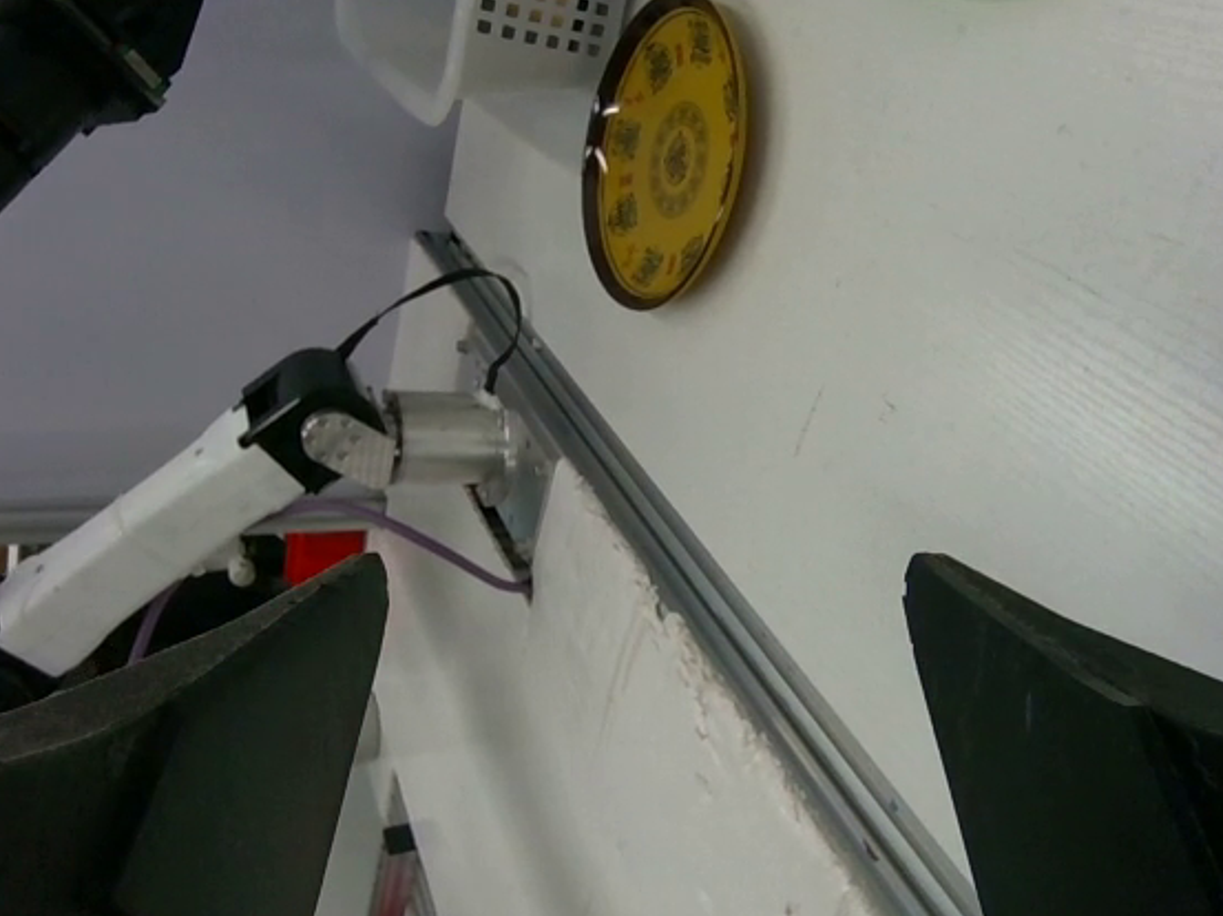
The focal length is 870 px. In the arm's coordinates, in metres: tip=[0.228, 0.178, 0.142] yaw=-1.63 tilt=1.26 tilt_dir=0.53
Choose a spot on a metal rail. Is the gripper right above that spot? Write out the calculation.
Metal rail: at (890, 850)
Where the gripper would land: (1160, 540)
Gap right in the picture ≈ -0.103 m
Gap up in the picture ≈ -0.114 m
Picture right, in the arm's axes = (cos(yaw), sin(yaw)) = (cos(-1.63), sin(-1.63)) = (-0.059, -0.998)
Picture up, in the arm's axes = (-sin(yaw), cos(yaw)) = (0.998, -0.059)
Move = gap right × picture right + gap up × picture up = -0.103 × (-0.059, -0.998) + (-0.114) × (0.998, -0.059) = (-0.108, 0.110) m
Goal = tip + move = (0.228, 0.178) + (-0.108, 0.110) = (0.120, 0.288) m
Length of the move = √((-0.108)² + 0.110²) = 0.154 m
Lined up (within 0.02 m)? 0.154 ≥ 0.02, so no
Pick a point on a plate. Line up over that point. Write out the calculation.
Plate: at (664, 164)
Where the gripper would land: (1160, 540)
Gap right in the picture ≈ -0.236 m
Gap up in the picture ≈ 0.179 m
Picture right, in the arm's axes = (cos(yaw), sin(yaw)) = (cos(-1.63), sin(-1.63)) = (-0.059, -0.998)
Picture up, in the arm's axes = (-sin(yaw), cos(yaw)) = (0.998, -0.059)
Move = gap right × picture right + gap up × picture up = -0.236 × (-0.059, -0.998) + 0.179 × (0.998, -0.059) = (0.193, 0.225) m
Goal = tip + move = (0.228, 0.178) + (0.193, 0.225) = (0.421, 0.403) m
Length of the move = √(0.193² + 0.225²) = 0.296 m
Lined up before moving (within 0.02 m)? 0.296 ≥ 0.02, so no
